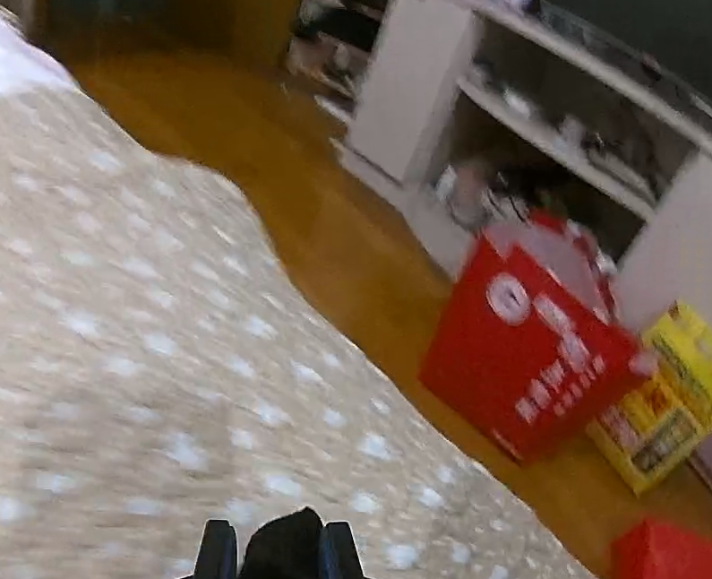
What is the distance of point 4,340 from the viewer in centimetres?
24.3

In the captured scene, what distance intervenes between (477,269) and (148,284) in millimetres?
773

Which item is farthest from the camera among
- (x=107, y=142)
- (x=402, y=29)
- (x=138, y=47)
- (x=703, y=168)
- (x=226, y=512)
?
(x=138, y=47)

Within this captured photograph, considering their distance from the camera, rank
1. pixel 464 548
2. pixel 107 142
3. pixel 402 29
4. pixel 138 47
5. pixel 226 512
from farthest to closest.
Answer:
pixel 138 47
pixel 402 29
pixel 107 142
pixel 464 548
pixel 226 512

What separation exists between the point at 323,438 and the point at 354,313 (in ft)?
3.18

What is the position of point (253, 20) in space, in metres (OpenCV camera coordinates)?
(-0.429, -1.301, 2.380)

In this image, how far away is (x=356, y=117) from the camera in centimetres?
167.2

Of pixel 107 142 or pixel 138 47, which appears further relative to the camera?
pixel 138 47

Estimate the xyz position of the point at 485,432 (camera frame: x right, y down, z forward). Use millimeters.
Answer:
(261, 271, 1045)

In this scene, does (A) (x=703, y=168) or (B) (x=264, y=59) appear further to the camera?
(B) (x=264, y=59)

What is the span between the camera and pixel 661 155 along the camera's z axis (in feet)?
4.29

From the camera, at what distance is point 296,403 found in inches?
10.85

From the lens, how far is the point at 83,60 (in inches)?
80.99

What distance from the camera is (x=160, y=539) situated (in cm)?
19.6

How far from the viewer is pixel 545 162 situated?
151.8cm

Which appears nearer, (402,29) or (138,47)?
(402,29)

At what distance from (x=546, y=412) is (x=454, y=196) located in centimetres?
75.6

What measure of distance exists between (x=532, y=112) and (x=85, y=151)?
116.1cm

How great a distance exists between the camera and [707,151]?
969 mm

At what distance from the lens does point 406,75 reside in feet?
4.90

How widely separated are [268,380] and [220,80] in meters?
2.19

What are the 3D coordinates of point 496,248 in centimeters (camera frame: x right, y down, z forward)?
(25.1, -7.9, 97.1)

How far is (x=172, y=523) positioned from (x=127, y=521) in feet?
0.06
